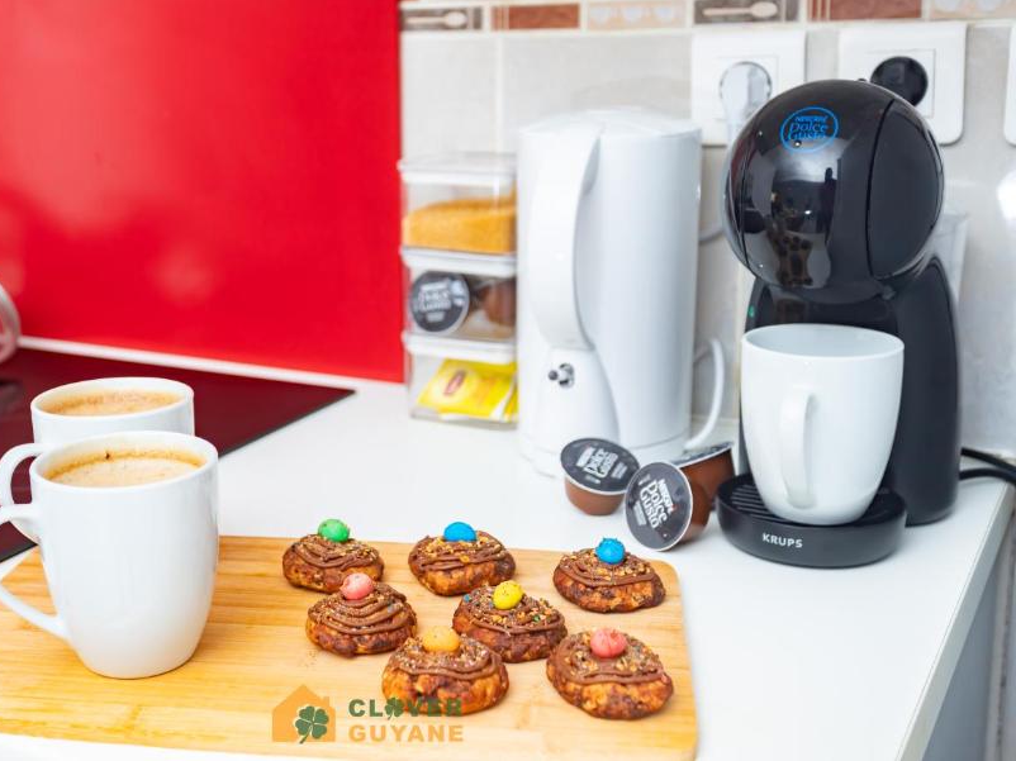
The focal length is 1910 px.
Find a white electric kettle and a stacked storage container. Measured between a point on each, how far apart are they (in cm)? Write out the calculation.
White electric kettle: pixel (607, 283), depth ≈ 126.1 cm
Stacked storage container: pixel (461, 286), depth ≈ 137.5 cm
Gap across the image ≈ 9.1 cm
Depth gap = 137.5 - 126.1 = 11.4 cm
Straight-line distance = sqrt(gap across the image^2 + depth gap^2) = sqrt(9.1^2 + 11.4^2) = 14.6 cm
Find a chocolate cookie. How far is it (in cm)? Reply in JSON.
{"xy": [608, 674], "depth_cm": 96.1}
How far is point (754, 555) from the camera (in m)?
1.14
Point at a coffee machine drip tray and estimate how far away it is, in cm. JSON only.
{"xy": [805, 536], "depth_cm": 111.5}
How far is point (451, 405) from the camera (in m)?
1.40
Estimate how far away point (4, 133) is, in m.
1.71
